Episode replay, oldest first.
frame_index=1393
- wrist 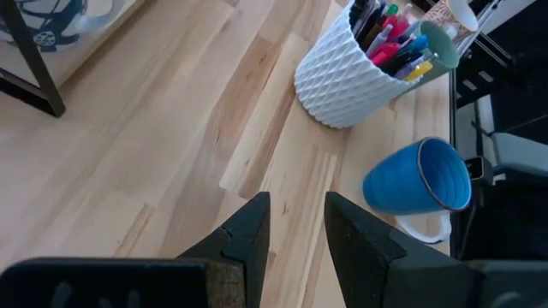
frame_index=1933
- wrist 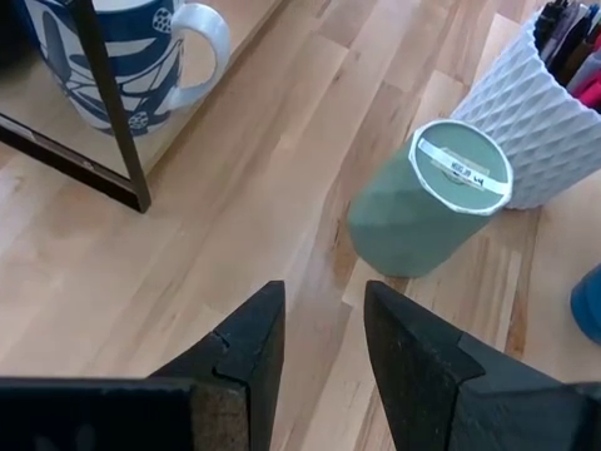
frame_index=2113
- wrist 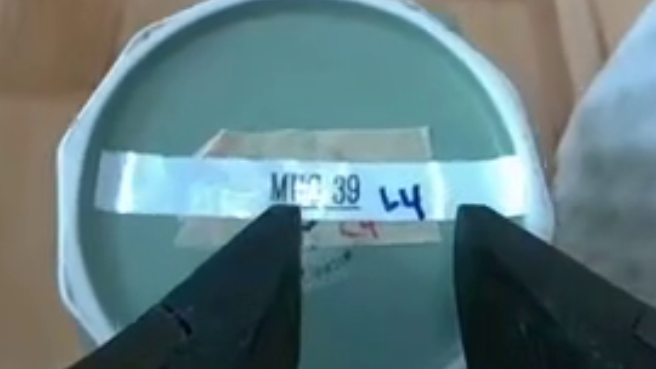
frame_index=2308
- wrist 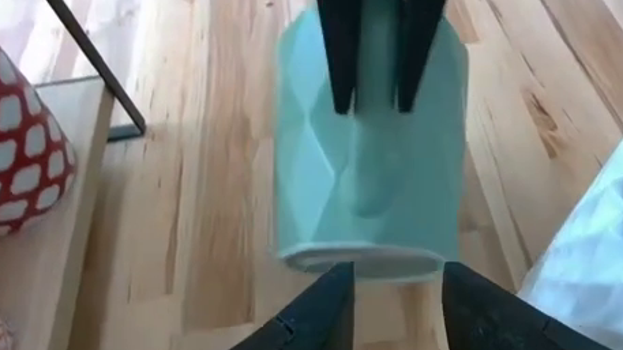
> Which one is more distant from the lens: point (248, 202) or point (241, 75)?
Point (241, 75)
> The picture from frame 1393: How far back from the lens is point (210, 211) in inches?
Around 11.2 inches
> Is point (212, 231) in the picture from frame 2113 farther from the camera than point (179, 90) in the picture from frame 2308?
No
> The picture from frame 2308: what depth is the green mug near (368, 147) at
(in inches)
Around 5.3 inches
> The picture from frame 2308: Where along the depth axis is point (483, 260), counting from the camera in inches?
Around 8.7 inches
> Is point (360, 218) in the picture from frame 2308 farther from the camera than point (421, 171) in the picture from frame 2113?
Yes
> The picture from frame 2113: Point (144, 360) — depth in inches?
Around 2.6 inches
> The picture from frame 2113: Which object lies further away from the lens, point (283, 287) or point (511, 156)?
Point (511, 156)
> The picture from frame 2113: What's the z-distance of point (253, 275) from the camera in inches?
Around 3.3 inches
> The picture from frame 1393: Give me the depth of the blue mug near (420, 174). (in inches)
Around 11.4 inches
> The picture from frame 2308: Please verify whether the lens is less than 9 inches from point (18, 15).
No
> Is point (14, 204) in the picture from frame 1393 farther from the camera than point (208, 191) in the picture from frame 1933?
No
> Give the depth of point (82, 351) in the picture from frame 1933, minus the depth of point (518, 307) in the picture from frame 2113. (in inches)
6.7 inches
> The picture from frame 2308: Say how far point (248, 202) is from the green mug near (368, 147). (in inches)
Around 5.7 inches
